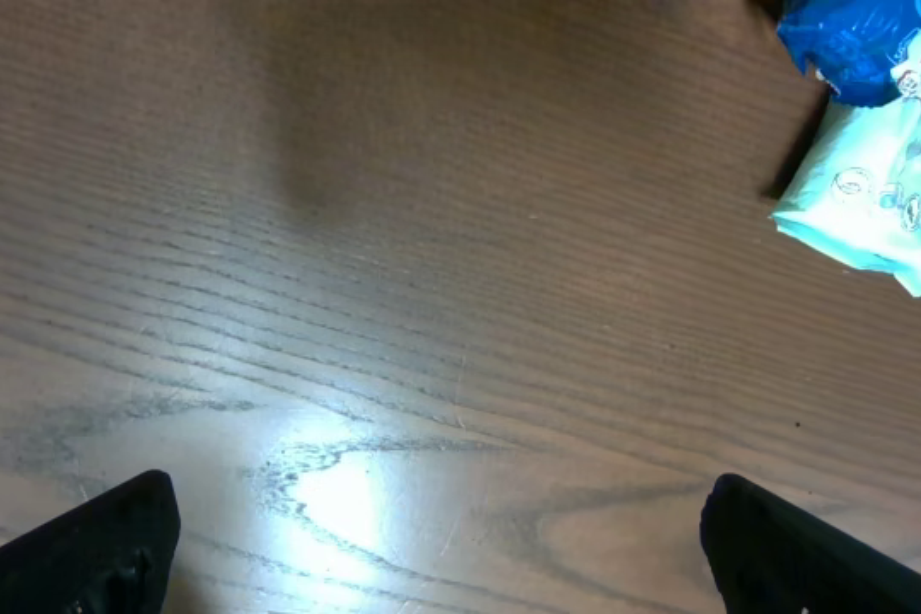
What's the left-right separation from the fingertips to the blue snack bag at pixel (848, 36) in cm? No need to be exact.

Right 13 cm

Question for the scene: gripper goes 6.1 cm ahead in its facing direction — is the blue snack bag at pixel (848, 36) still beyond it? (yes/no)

Yes

